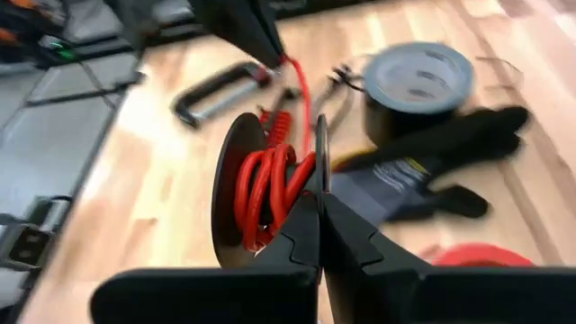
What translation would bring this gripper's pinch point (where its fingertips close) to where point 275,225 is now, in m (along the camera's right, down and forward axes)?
(-0.015, 0.006, 0.001)

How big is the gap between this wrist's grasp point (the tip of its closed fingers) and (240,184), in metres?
0.033

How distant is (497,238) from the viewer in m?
0.262

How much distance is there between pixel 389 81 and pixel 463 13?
227mm

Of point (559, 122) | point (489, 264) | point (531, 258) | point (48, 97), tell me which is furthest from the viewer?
point (48, 97)

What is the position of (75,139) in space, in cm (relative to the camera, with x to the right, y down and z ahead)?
(-128.8, -12.4, 175.5)

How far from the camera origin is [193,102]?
45.5cm

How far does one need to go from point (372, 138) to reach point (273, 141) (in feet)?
0.392

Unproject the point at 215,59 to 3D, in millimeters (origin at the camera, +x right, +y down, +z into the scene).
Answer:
(-129, -179, 523)

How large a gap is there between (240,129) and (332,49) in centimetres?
38.2

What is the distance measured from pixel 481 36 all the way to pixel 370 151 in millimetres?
272

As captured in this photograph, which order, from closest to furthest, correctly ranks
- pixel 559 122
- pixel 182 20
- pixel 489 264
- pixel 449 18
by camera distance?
pixel 489 264 < pixel 559 122 < pixel 449 18 < pixel 182 20

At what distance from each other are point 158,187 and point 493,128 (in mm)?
380

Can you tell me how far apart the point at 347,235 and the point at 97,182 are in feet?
1.469

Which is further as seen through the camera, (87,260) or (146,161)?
(146,161)

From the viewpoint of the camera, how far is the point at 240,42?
0.842 ft

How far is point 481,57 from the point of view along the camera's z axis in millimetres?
386

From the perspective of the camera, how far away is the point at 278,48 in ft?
0.843

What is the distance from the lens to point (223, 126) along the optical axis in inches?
16.56

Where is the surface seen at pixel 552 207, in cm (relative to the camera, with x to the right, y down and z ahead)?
(24.4, 4.4, 26.6)

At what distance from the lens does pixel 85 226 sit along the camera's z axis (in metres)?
0.374

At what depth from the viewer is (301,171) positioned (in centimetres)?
11.7

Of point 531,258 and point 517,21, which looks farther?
point 517,21

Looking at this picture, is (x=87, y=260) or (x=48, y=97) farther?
(x=48, y=97)

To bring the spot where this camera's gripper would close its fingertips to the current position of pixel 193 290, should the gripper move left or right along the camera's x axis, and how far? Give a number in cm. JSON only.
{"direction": "left", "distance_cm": 2.1}

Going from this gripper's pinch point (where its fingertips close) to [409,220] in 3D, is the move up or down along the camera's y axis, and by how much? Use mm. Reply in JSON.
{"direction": "down", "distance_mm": 42}

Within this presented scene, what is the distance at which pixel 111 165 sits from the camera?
1.407 feet
